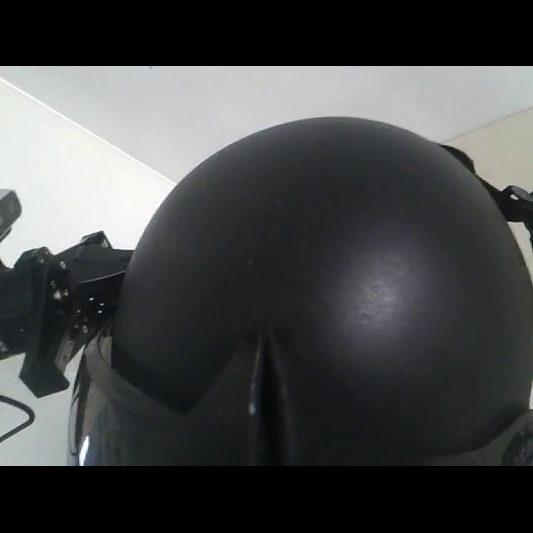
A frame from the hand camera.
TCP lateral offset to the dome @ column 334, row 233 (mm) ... right by 19
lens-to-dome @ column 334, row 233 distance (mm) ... 112
